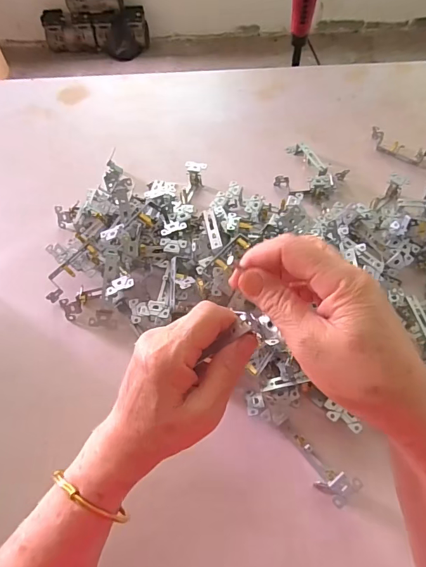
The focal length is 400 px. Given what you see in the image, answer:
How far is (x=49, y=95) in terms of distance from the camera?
2.438 ft

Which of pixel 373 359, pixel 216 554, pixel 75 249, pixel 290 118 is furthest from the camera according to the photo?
pixel 290 118

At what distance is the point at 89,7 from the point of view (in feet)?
7.083

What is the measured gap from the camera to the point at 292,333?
23.8 centimetres

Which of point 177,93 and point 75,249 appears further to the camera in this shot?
point 177,93

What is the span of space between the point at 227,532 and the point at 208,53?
8.226 feet

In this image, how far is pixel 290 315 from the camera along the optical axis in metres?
0.243

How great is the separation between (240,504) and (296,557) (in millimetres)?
65

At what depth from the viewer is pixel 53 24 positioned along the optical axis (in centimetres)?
222.5

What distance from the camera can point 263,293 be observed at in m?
0.255

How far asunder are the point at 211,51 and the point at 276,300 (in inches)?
97.70

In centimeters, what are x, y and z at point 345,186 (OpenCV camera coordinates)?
(19.5, -14.4, 58.9)

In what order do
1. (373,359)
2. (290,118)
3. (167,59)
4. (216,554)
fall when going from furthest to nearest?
(167,59), (290,118), (216,554), (373,359)

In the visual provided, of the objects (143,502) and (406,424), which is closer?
(406,424)

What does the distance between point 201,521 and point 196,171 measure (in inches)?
17.87

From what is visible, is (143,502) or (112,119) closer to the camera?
(143,502)

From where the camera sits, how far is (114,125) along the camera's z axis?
2.312ft

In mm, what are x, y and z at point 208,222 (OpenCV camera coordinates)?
(-5, -77, 499)

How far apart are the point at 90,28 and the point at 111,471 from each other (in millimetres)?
2594

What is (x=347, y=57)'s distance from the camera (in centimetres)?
228.5

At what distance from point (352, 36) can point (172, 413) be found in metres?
2.675

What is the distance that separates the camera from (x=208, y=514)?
384 millimetres

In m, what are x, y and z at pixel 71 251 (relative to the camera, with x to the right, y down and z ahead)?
(-0.191, -0.043, 0.538)
